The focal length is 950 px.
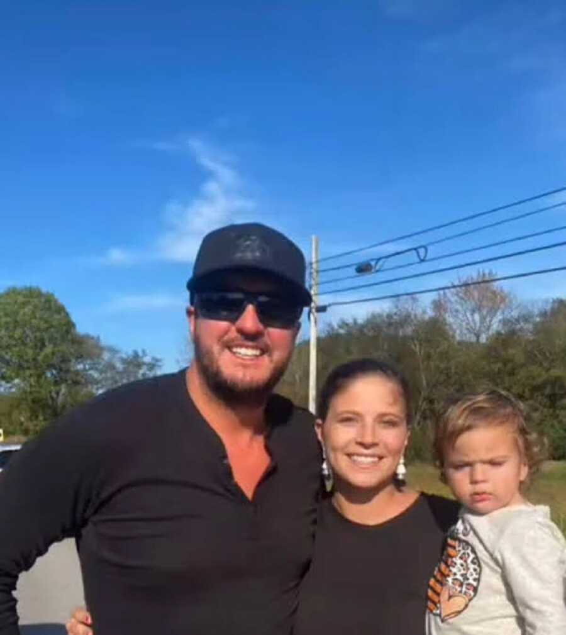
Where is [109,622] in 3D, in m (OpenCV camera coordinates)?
(-0.50, 0.87, 2.71)

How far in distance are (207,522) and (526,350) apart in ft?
122

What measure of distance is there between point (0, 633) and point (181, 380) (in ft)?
2.99

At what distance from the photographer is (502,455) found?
283 centimetres

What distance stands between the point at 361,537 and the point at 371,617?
254 millimetres

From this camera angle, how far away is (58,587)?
1080cm

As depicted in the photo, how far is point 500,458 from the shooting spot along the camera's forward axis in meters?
2.83

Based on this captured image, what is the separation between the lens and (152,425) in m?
2.79

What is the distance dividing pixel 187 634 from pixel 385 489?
32.1 inches

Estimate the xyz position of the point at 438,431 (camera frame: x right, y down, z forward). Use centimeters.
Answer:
(49, 36, 297)

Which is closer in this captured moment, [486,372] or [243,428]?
[243,428]

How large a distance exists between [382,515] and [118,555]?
867 mm

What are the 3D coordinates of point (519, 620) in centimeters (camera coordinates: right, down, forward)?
(66, 85, 266)

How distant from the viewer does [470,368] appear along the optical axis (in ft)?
131

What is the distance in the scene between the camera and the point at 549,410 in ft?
120

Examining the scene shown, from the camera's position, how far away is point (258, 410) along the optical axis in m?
3.01

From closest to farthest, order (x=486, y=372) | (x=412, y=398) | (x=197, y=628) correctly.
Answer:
(x=197, y=628)
(x=412, y=398)
(x=486, y=372)

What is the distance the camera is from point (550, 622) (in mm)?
2512

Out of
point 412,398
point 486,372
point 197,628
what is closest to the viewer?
point 197,628

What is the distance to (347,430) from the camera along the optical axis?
3059mm

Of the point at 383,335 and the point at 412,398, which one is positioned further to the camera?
the point at 383,335

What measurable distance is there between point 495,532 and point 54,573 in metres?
10.2

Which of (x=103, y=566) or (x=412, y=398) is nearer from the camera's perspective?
(x=103, y=566)
